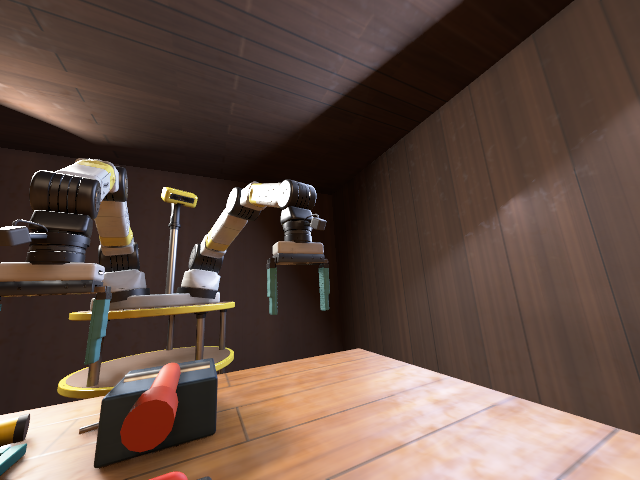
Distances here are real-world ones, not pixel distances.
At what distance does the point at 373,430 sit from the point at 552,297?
1.391 meters

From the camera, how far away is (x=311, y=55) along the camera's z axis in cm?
137.5

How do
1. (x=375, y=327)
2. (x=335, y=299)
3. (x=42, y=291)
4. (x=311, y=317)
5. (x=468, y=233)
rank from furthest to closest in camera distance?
(x=335, y=299)
(x=311, y=317)
(x=375, y=327)
(x=468, y=233)
(x=42, y=291)

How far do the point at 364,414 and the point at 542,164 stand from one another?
5.128 feet

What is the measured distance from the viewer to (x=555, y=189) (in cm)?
121.0

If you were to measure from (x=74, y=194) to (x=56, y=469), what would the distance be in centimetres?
37.8

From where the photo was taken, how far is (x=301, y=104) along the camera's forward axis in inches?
68.01

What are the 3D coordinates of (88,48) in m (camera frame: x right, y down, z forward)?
(-1.229, -1.016, 1.268)

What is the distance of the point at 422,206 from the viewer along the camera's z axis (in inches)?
76.65

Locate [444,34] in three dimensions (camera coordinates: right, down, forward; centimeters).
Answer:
(67.9, -112.0, 130.2)

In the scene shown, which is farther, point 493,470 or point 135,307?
point 135,307

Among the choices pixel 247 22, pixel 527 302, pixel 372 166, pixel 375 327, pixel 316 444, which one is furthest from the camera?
pixel 372 166

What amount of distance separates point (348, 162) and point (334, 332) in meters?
2.007

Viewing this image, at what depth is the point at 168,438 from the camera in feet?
1.080

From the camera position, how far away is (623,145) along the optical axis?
40.09 inches

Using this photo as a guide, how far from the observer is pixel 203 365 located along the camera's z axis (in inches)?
16.39

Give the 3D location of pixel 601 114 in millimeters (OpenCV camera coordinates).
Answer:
(1272, -567, 1079)

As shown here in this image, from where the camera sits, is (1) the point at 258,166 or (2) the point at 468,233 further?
(1) the point at 258,166

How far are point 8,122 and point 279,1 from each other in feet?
7.155

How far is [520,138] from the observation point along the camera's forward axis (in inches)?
53.38

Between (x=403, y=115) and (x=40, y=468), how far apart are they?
228.3 cm

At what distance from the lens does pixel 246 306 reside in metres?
2.564

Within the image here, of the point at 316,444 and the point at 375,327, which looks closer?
the point at 316,444
